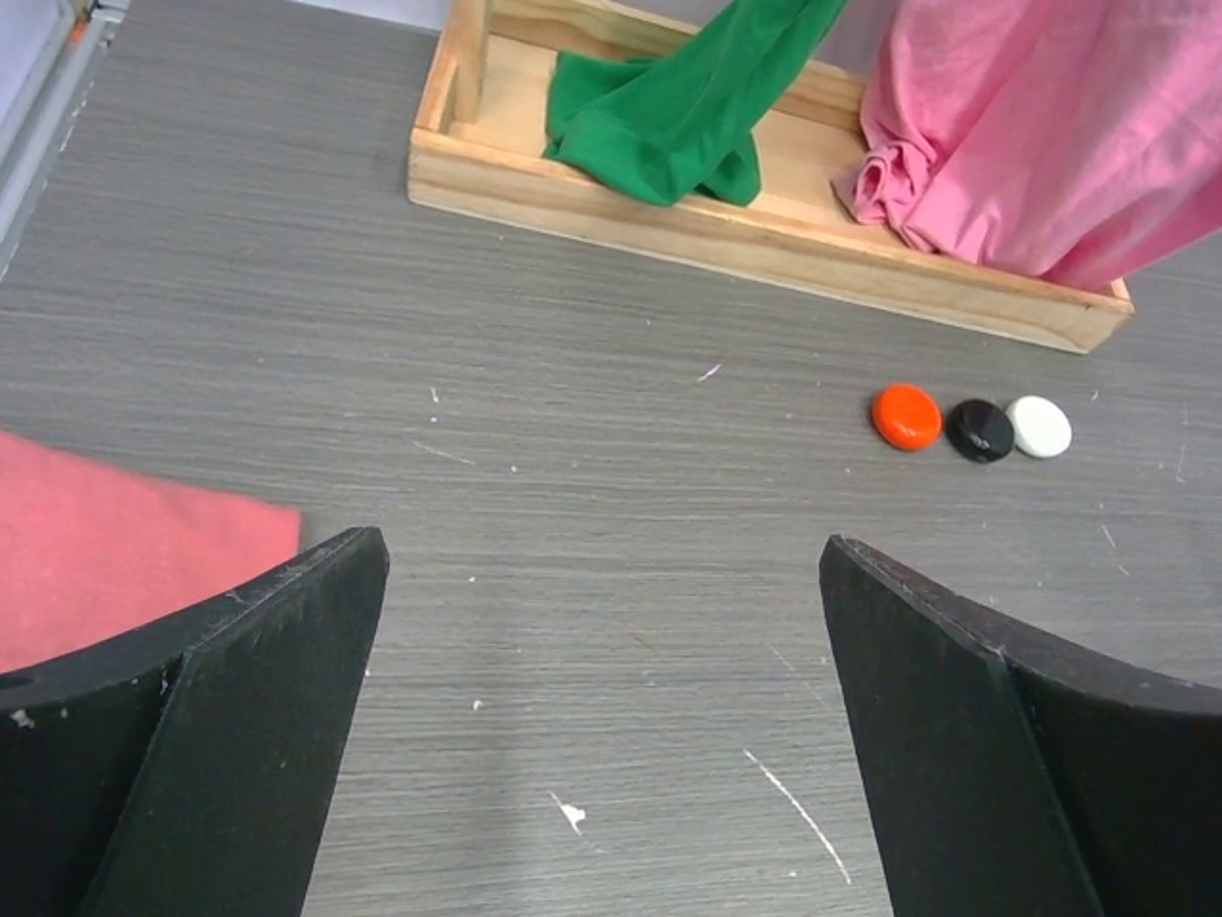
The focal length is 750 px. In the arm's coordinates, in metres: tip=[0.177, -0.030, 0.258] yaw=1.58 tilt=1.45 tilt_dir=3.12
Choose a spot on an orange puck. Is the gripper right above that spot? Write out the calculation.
Orange puck: pixel (905, 415)
Where the gripper would land: (474, 767)
Offset right in the image ~ 0.267 m
Offset up in the image ~ 0.238 m
Image right, in the arm's axes = (cos(yaw), sin(yaw)) = (cos(1.58), sin(1.58)) = (-0.009, 1.000)
Image up, in the arm's axes = (-sin(yaw), cos(yaw)) = (-1.000, -0.009)
Move = offset right * image right + offset up * image up = 0.267 * (-0.009, 1.000) + 0.238 * (-1.000, -0.009) = (-0.240, 0.265) m
Goal = tip + move = (0.177, -0.030) + (-0.240, 0.265) = (-0.063, 0.235) m
Distance to move = sqrt((-0.240)**2 + 0.265**2) = 0.358 m
Lined up (within 0.02 m)? 0.358 >= 0.02, so no
